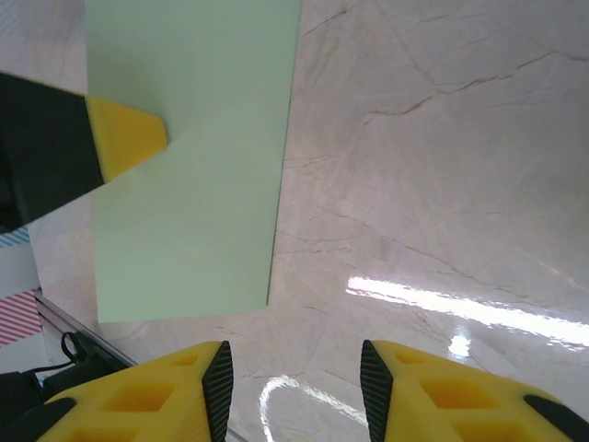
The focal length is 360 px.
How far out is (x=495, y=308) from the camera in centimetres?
14.1

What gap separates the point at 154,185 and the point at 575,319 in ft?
0.613

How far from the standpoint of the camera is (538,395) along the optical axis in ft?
0.203

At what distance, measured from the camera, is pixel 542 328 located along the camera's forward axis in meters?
0.132

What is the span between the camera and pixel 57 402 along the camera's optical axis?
62mm

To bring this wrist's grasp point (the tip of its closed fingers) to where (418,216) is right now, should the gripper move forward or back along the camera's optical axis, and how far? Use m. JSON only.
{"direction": "forward", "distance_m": 0.061}

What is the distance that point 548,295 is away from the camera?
0.421 feet

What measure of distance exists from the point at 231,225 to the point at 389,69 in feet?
0.374

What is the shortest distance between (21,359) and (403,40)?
0.793m

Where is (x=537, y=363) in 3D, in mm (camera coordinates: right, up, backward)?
(94, -53, -135)

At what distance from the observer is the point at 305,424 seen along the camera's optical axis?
0.763ft

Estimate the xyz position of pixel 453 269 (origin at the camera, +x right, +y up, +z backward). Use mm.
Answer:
(67, -19, -149)

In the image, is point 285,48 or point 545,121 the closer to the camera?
point 545,121

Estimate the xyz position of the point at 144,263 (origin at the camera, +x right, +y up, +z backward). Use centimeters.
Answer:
(-8.0, -2.3, -19.6)

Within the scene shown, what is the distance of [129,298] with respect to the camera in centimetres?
20.0

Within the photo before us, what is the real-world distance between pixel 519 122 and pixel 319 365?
160 mm

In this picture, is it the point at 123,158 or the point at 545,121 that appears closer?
the point at 545,121

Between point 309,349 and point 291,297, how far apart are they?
0.032 metres

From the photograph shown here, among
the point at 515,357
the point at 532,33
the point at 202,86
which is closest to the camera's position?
the point at 532,33

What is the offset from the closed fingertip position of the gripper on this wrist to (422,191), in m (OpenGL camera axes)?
(0.054, 0.048, -0.058)

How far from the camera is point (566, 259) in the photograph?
0.402ft

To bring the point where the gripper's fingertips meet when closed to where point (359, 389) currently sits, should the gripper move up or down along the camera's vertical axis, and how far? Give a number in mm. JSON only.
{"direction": "down", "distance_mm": 56}

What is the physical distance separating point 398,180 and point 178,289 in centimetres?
13.6

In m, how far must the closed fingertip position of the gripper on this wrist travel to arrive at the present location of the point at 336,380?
0.128

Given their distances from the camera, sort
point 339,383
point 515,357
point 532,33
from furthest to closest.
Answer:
point 339,383 → point 515,357 → point 532,33

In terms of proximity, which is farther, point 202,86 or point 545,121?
point 202,86

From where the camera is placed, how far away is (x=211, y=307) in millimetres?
222
